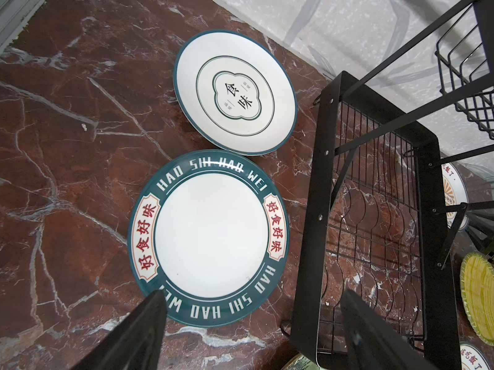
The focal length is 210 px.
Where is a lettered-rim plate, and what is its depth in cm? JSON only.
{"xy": [192, 310], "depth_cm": 23.2}
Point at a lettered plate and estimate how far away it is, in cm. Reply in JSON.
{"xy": [208, 242], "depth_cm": 26.6}
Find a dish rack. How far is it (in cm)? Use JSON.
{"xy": [377, 161], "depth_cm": 45.5}
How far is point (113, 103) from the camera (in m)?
0.263
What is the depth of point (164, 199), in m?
0.251
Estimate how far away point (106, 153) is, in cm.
24.7
